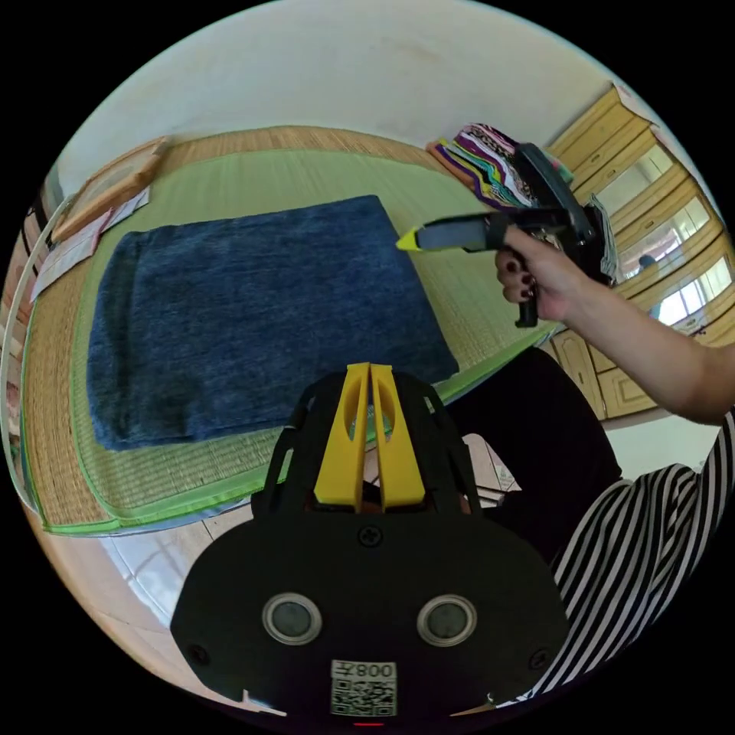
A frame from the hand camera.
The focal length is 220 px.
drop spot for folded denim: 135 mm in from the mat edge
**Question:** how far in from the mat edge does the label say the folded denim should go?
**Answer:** the label says it should go 135 mm in from the mat edge.

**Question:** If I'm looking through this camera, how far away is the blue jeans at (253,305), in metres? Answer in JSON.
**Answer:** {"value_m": 0.287}

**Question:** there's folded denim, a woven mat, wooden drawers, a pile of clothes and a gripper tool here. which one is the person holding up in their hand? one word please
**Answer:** gripper

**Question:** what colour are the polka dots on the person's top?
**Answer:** no dots, it's black and white stripes

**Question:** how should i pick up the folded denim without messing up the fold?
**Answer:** grip all the layers together at opposite edges and lift slowly so it stays folded.

